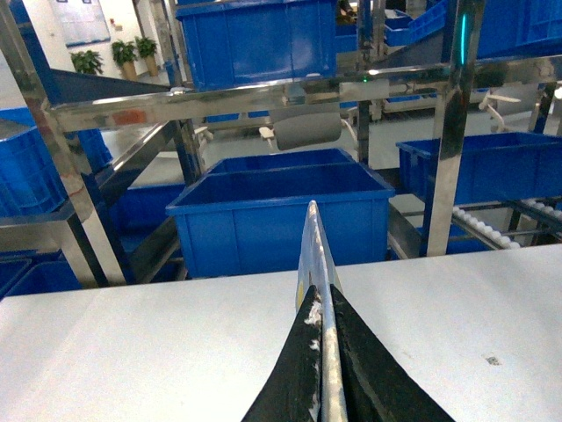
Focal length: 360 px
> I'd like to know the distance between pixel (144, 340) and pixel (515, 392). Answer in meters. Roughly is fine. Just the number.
0.54
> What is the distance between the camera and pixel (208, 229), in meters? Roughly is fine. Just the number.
0.74
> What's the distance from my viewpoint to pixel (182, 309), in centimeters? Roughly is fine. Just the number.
64
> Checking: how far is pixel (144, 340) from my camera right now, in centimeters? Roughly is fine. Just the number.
58
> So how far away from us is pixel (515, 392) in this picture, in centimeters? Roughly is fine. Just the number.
45
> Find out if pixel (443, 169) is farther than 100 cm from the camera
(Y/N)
N
